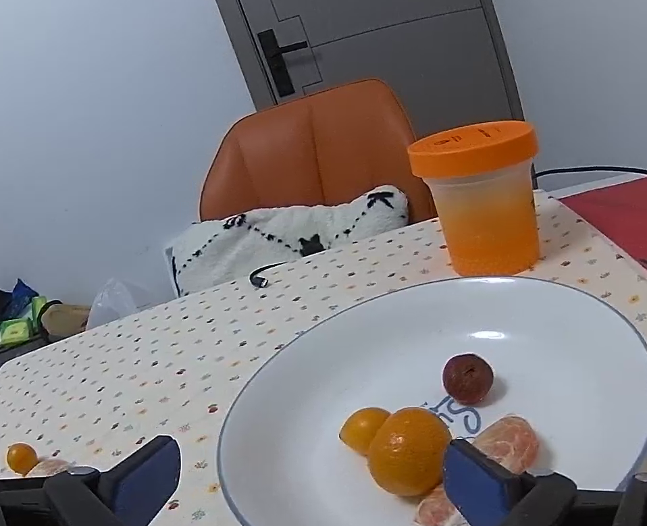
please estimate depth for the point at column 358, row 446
229 mm
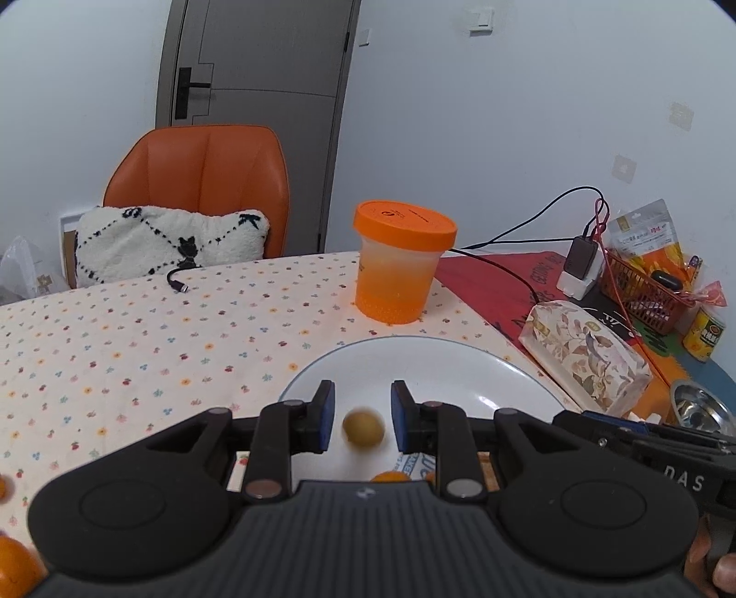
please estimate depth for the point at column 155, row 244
619 mm
